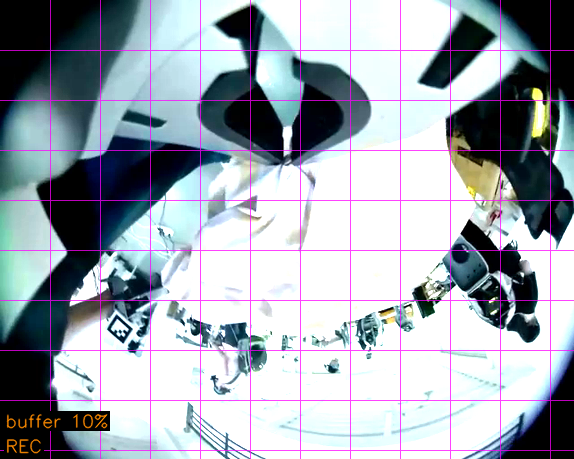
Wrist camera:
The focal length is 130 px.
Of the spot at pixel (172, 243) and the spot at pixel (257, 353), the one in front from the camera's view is the spot at pixel (257, 353).
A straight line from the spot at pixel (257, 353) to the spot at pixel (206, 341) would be 181.7 cm long.
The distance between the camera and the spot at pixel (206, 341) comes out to 200.1 cm.
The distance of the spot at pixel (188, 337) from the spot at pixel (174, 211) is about 255.3 cm.
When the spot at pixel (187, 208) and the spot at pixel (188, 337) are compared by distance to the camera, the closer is the spot at pixel (187, 208).
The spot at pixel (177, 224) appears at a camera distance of 119.0 cm.
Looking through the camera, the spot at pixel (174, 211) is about 108.4 cm away.
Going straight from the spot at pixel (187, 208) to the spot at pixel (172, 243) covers 72.8 cm.
